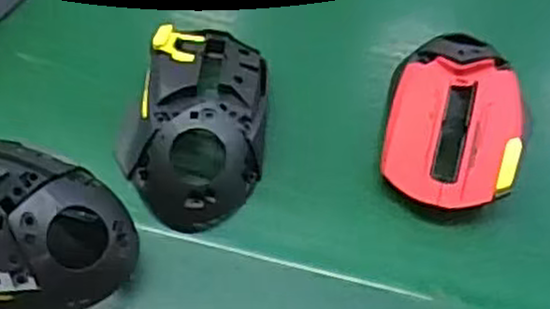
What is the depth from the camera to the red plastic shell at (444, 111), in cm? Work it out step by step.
Edges: (452, 33), (452, 210)
True size parallel to the image plane ≈ 9.0 cm
Size in pixels = 210 − 33 = 177 px
Focal length ≈ 750 px
Distance = focal length × true size ÷ size in pixels = 750 × 9.0 ÷ 177 = 38.1 cm
